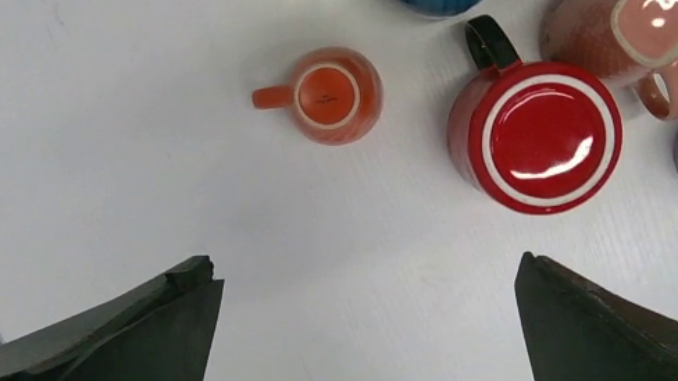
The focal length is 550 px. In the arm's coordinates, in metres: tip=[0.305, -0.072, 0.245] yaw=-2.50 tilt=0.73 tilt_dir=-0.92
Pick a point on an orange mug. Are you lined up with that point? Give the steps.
Orange mug: pixel (332, 92)
Spot straight below the gripper: (376, 178)
Offset right in the image ≈ -0.025 m
Offset up in the image ≈ 0.056 m
Image right, in the arm's axes = (cos(yaw), sin(yaw)) = (cos(-2.50), sin(-2.50)) = (-0.801, -0.598)
Image up, in the arm's axes = (-sin(yaw), cos(yaw)) = (0.598, -0.801)
Move = offset right × image right + offset up × image up = -0.025 × (-0.801, -0.598) + 0.056 × (0.598, -0.801) = (0.054, -0.030) m
New position = tip + move = (0.305, -0.072) + (0.054, -0.030) = (0.359, -0.102) m
Length of the move = √(0.054² + (-0.030)²) = 0.062 m
Lined up (within 0.02 m)? 0.062 ≥ 0.02, so no
